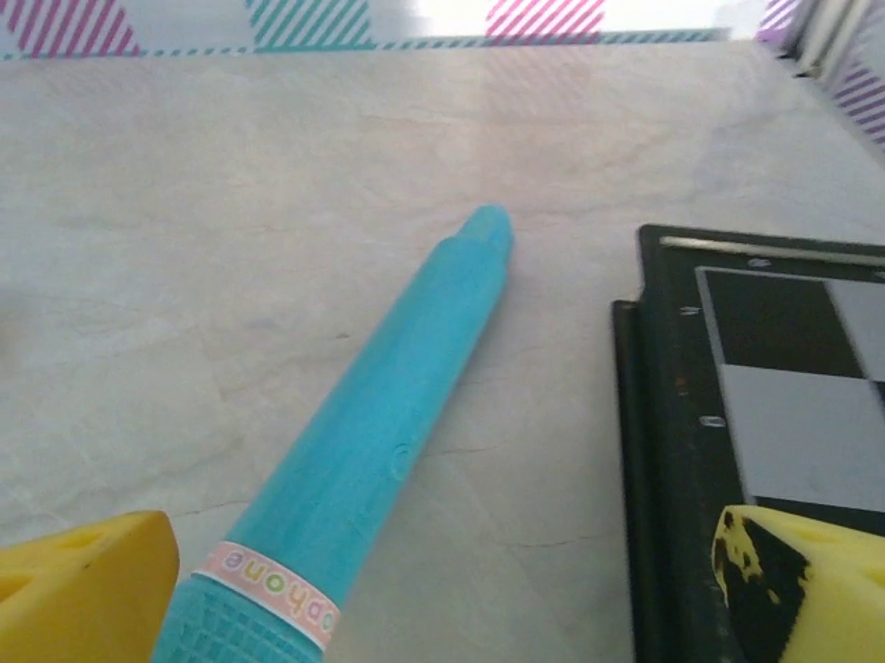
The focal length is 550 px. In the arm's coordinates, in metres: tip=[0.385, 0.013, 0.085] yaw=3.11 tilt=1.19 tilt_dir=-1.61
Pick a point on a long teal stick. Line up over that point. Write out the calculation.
Long teal stick: at (403, 442)
Going straight down, the gripper lands at: (442, 639)
Error right in the image ≈ -0.010 m
Error up in the image ≈ 0.046 m
Image right, in the arm's axes = (cos(yaw), sin(yaw)) = (cos(3.11), sin(3.11)) = (-1.000, 0.032)
Image up, in the arm's axes = (-sin(yaw), cos(yaw)) = (-0.032, -1.000)
Move = error right × image right + error up × image up = -0.010 × (-1.000, 0.032) + 0.046 × (-0.032, -1.000) = (0.009, -0.046) m
Target = tip + move = (0.385, 0.013) + (0.009, -0.046) = (0.394, -0.033) m
Distance to move = √(0.009² + (-0.046)²) = 0.047 m
Already lined up (within 0.02 m)? 0.047 ≥ 0.02, so no
